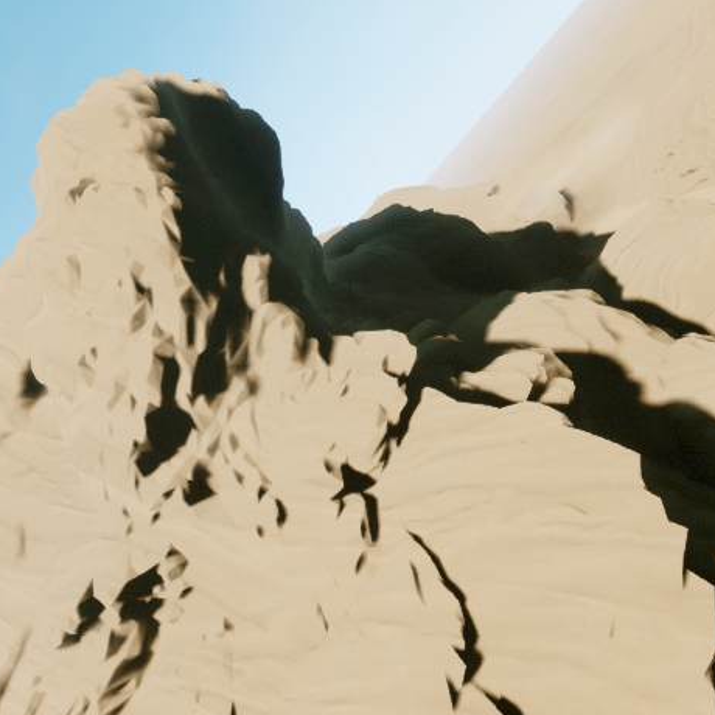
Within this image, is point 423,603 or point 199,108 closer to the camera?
point 423,603

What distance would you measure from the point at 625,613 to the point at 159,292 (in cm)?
1800

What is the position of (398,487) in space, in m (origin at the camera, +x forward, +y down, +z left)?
(18.94, 4.80, -1.43)

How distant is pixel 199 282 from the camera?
19.5 metres

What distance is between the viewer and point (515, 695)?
45.8 ft

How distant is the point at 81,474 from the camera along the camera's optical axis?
852 inches

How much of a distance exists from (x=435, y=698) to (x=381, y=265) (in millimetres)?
33153

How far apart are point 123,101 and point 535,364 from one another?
71.4ft

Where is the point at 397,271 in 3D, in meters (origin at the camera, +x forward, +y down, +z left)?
(42.79, -7.44, -3.18)

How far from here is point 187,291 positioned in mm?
19068

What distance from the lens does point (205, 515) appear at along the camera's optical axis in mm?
19465

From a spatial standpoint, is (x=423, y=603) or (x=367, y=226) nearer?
(x=423, y=603)

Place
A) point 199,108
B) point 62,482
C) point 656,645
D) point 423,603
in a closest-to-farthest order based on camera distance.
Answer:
1. point 656,645
2. point 423,603
3. point 62,482
4. point 199,108

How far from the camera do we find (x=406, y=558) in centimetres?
1702

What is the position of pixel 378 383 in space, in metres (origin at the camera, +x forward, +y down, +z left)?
(19.97, 0.98, -0.73)

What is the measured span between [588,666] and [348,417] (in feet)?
33.8

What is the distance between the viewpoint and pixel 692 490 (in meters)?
17.9

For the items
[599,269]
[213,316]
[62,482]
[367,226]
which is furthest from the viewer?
[367,226]

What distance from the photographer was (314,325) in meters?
22.7

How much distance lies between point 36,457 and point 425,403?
1943 cm

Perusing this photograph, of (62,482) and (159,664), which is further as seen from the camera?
(62,482)

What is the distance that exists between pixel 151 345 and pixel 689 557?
18.4m

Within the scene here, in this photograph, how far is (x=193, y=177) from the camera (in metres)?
21.6
